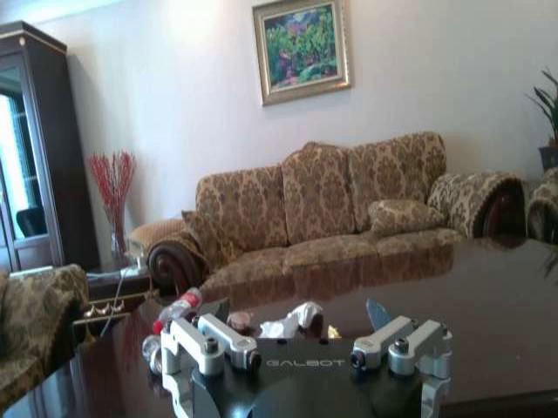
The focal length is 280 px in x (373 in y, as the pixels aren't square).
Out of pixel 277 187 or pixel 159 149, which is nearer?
pixel 277 187

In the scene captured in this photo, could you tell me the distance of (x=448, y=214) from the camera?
1.80 m

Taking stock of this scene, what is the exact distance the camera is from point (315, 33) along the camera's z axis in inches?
97.00

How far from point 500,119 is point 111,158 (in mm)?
3517

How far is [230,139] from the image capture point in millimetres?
2602

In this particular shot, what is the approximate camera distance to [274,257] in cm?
188.9

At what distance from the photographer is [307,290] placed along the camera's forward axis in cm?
105.6

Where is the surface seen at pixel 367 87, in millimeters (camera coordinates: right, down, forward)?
(751, -837, 2484)

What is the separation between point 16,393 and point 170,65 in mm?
2175

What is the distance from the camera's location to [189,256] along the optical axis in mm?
1777

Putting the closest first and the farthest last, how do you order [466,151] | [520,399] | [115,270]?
1. [520,399]
2. [115,270]
3. [466,151]

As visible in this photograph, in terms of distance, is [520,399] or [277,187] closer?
[520,399]

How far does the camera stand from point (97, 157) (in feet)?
8.17

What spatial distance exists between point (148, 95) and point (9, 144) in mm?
1152

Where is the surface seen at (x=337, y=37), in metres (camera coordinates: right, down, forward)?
(0.485, -1.153, 2.454)

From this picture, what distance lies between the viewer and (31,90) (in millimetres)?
2250

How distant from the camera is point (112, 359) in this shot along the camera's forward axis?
32.47 inches

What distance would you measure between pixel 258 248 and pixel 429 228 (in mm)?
1211

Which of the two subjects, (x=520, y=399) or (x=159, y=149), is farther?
(x=159, y=149)

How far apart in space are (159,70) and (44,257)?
1.56 metres

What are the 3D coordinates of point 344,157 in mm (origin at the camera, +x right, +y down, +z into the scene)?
(505, -345, 2281)

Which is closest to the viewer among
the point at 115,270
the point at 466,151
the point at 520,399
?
the point at 520,399

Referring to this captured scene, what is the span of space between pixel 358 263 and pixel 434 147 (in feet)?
4.42
